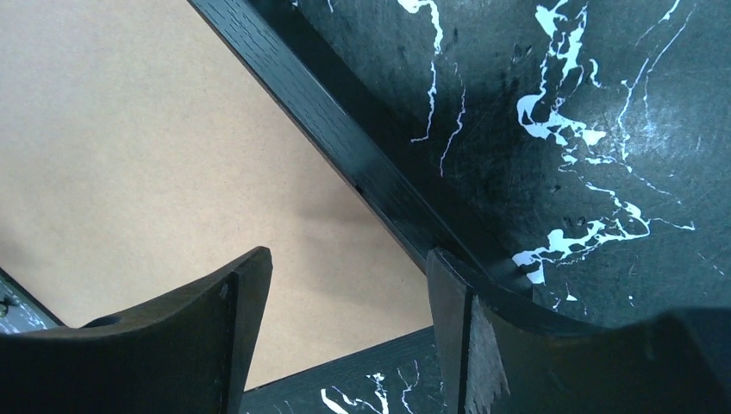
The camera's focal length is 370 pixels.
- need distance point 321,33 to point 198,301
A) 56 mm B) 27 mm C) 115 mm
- C
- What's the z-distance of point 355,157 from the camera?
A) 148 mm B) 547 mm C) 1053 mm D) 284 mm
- A
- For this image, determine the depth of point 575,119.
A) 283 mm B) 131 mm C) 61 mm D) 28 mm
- B
